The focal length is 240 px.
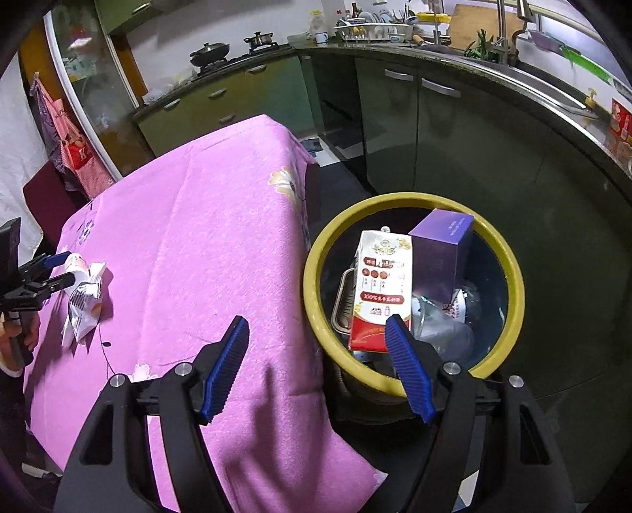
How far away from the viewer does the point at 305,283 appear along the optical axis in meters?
0.23

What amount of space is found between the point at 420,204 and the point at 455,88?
0.39m

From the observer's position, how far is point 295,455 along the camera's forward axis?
11.3cm

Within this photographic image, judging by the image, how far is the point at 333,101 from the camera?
1.16m

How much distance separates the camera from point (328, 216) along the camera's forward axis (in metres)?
1.23

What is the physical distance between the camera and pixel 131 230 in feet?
0.93

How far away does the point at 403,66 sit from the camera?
0.50 metres

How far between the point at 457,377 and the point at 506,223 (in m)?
0.54

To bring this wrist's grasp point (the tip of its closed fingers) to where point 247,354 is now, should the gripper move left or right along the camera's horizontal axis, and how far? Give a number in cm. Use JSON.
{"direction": "left", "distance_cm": 4.7}

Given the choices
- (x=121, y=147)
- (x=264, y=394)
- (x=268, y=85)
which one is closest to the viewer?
(x=264, y=394)

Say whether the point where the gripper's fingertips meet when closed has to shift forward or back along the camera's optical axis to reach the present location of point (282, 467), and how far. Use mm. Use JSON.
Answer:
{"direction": "back", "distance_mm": 24}

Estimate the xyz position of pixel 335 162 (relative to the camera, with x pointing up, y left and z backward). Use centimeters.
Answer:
(65.7, -13.7, -152.9)

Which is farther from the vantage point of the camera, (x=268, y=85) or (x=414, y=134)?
(x=268, y=85)

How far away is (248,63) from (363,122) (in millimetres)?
1028

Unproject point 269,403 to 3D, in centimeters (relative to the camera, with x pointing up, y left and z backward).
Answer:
(-8.9, 2.8, -13.2)

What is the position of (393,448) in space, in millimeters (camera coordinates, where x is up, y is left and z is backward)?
(-591, -248, -570)

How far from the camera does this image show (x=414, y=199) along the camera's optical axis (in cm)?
27.4

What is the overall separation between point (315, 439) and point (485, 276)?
24.7cm

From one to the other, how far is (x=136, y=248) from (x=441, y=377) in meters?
0.34

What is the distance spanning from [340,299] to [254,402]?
13.7 centimetres

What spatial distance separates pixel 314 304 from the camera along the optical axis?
0.22 metres

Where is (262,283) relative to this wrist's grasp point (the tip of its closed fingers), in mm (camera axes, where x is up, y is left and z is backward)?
(19, 42, -58)

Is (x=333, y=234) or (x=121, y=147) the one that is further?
(x=121, y=147)

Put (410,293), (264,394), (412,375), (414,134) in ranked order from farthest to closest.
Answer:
(414,134), (410,293), (264,394), (412,375)

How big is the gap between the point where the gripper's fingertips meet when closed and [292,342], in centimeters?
4.3

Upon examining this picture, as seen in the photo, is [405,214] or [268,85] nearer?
[405,214]

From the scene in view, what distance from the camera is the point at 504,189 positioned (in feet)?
1.28
